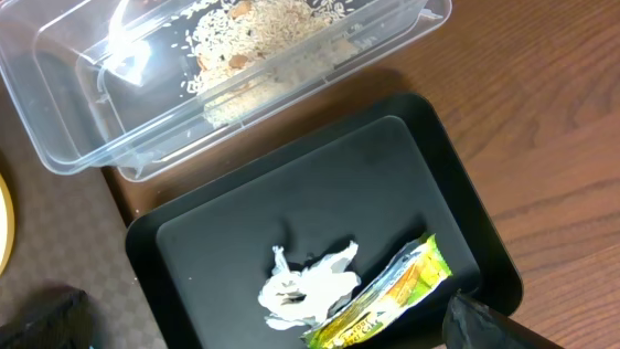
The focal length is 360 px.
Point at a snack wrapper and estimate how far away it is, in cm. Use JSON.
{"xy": [383, 299], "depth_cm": 28.7}
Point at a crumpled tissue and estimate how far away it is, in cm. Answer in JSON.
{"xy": [307, 288], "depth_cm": 29.9}
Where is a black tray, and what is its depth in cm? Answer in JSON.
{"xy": [244, 217], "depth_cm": 32.2}
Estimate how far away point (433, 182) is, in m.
0.30
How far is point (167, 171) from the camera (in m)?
0.34
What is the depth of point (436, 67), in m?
0.31
